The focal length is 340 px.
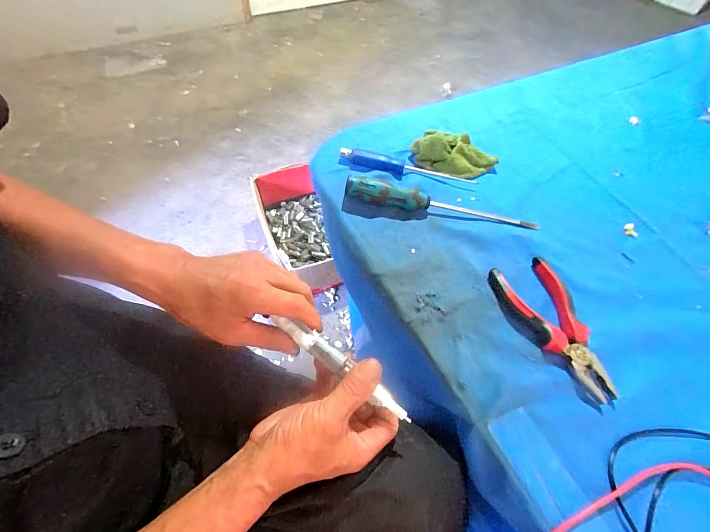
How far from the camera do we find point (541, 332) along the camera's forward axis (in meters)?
0.352

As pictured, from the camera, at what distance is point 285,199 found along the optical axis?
118.5 centimetres

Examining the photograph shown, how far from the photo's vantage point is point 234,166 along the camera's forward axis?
135.1cm

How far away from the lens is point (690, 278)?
41.9cm

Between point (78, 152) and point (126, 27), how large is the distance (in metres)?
1.057

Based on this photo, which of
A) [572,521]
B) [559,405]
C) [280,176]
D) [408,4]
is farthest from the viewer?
[408,4]

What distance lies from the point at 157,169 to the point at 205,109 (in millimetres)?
386

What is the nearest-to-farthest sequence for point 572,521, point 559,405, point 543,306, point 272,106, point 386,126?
point 572,521
point 559,405
point 543,306
point 386,126
point 272,106

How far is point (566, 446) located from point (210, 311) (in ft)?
1.104

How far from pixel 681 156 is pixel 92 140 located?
1.817 metres

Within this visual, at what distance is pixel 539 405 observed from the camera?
328 mm

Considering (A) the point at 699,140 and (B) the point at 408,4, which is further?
(B) the point at 408,4

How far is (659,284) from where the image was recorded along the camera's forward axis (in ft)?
1.342

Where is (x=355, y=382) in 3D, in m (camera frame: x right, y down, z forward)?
(0.001, 0.099, 0.293)

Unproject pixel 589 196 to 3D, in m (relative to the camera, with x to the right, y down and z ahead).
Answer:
(0.329, -0.098, 0.483)

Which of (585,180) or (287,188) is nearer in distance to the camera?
(585,180)

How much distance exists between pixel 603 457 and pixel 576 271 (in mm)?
202

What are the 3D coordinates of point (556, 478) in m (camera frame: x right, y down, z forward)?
(0.172, 0.182, 0.294)

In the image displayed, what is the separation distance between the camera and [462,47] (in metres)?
1.972

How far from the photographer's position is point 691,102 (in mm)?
631

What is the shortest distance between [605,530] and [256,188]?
43.14 inches

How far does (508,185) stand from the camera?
478mm
